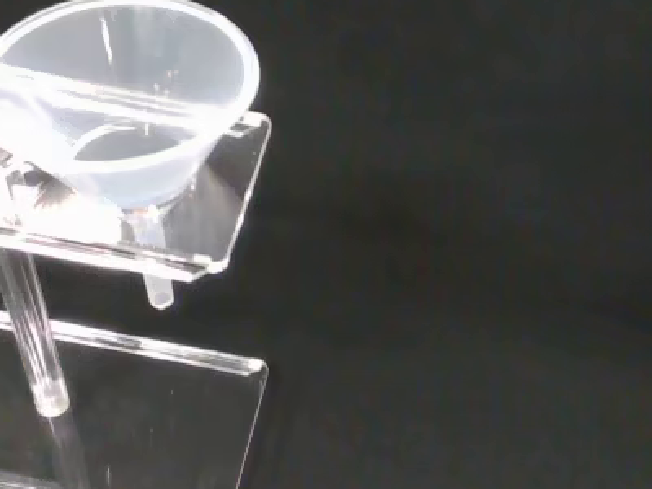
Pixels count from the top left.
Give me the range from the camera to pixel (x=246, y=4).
718 mm
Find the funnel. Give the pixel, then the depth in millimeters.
(x=119, y=88), 356 mm
